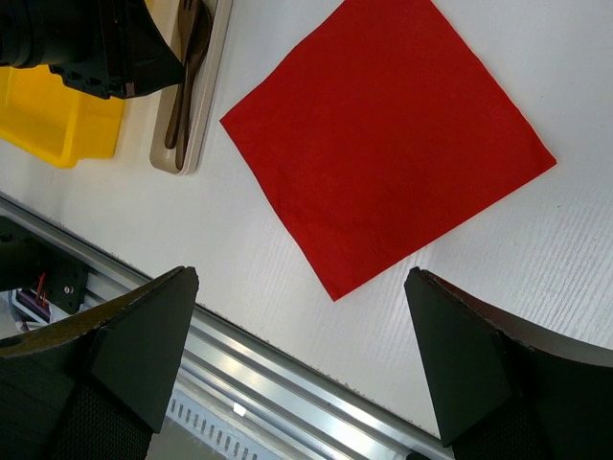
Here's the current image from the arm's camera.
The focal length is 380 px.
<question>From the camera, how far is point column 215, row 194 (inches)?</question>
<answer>14.6 in</answer>
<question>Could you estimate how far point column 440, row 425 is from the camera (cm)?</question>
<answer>11.5 cm</answer>
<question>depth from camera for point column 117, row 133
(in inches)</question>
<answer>16.5 in</answer>
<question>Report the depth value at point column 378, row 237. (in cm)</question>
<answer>30.5 cm</answer>
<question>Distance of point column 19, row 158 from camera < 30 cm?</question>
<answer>no</answer>
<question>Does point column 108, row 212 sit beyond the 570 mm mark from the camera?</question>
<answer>no</answer>
